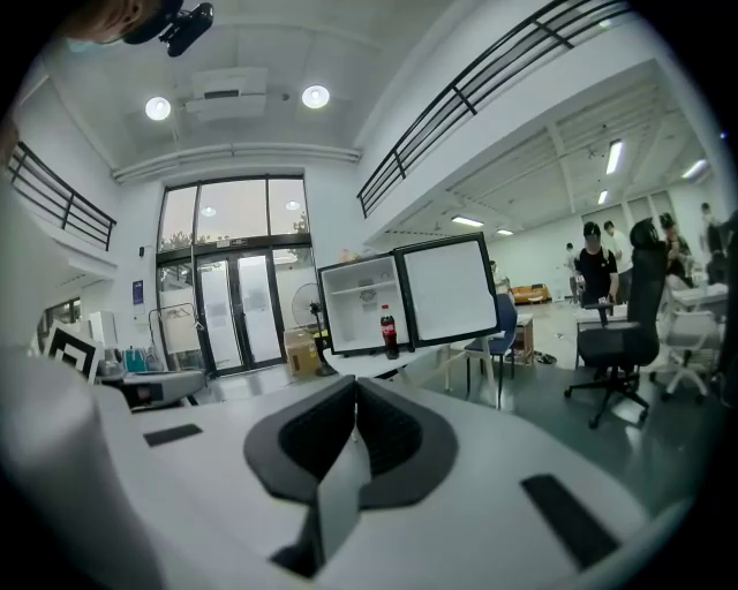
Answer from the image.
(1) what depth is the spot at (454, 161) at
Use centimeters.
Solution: It's roughly 173 cm from the lens.
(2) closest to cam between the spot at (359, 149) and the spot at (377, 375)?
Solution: The spot at (377, 375), I think.
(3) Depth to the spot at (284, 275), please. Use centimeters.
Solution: About 354 cm from the camera.
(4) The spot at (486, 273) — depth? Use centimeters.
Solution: I'd say 66 cm.
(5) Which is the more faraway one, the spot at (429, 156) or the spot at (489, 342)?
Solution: It's the spot at (429, 156).
